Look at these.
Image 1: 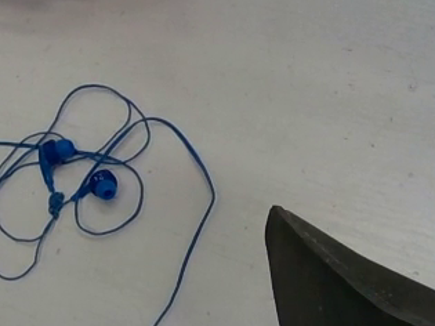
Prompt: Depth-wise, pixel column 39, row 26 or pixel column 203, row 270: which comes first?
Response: Pixel column 203, row 270

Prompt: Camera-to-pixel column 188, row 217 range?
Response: 30.6 centimetres

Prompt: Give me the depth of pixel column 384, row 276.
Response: 10.5 centimetres

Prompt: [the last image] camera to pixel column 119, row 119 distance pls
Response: 32.9 centimetres

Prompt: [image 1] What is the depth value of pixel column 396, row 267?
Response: 28.3 centimetres

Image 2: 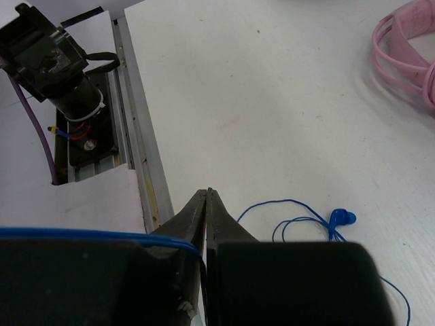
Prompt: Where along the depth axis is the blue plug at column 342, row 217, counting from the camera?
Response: 25.1 centimetres

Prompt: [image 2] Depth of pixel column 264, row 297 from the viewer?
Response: 3.1 centimetres

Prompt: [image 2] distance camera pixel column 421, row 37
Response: 34.9 centimetres

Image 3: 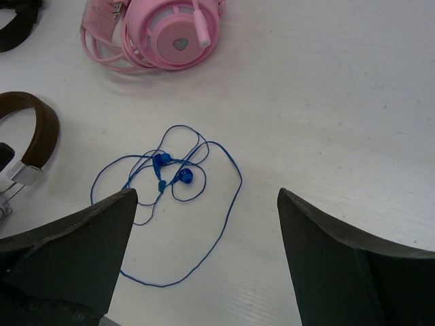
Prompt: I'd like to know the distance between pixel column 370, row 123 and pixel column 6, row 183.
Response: 48.9 centimetres

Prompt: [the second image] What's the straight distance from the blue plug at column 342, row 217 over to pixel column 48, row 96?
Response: 37.3 centimetres

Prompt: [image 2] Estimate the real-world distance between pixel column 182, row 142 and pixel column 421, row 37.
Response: 34.5 centimetres

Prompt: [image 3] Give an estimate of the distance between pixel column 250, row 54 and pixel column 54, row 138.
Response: 29.3 centimetres

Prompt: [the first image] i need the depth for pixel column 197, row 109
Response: 32.3 centimetres

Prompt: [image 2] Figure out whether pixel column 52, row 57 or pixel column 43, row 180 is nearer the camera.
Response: Pixel column 52, row 57

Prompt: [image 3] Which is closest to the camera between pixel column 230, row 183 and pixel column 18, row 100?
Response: Pixel column 230, row 183

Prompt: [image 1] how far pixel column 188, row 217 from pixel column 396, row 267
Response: 11.0 centimetres

